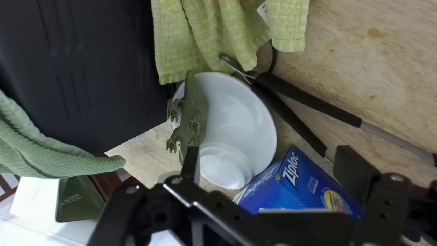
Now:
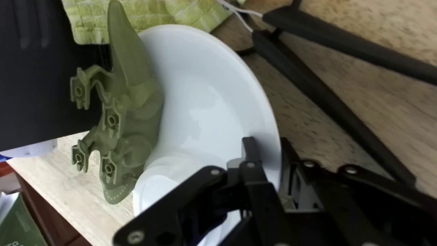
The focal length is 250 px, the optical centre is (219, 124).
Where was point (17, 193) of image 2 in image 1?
hidden
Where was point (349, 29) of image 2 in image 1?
[296, 80]
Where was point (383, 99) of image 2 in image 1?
[313, 112]
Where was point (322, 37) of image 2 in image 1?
[280, 91]
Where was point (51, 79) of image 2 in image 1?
[149, 102]
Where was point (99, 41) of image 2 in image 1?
[170, 81]
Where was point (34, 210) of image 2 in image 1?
hidden
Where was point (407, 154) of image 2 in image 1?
[325, 137]
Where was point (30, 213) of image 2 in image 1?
hidden
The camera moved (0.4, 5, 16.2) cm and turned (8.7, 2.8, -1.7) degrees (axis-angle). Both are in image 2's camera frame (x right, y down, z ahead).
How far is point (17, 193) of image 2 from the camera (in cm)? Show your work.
Same point in image 1: hidden, so can't triangulate
Depth: about 84.3 cm
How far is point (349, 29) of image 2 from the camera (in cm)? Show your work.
Same point in image 1: (296, 80)
Lens distortion: small
Corrected for the turn = (296, 80) rotated by (-8.7, -2.8, 1.7) degrees = (282, 121)
Shift in y = 121 - 29 = 92 px
Pixels from centre = 121 - 124 = -3 px
Depth = (focal length * move down - pixels from centre * move ahead) / shift = (250 * 5 - (-3) * 16.2) / 92 = (1250 - (-48.6)) / 92 = 1298.6 / 92 = 14.1 cm
